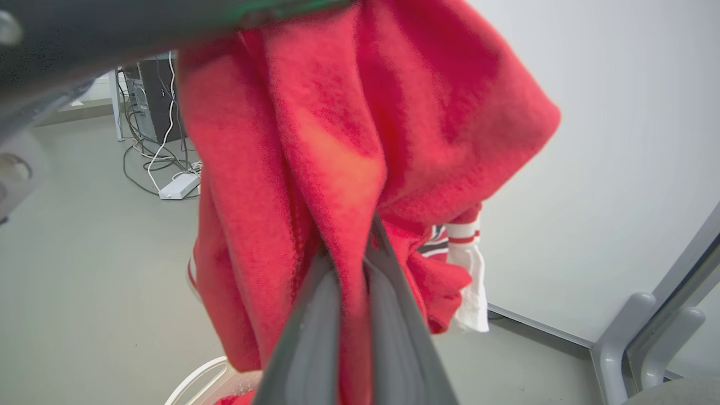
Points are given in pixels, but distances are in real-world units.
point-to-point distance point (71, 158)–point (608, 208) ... 2155 mm
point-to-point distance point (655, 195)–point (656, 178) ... 30 mm
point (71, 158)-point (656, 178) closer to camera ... point (656, 178)
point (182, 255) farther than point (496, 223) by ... 262 mm
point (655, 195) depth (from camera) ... 429 mm
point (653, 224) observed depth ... 445 mm
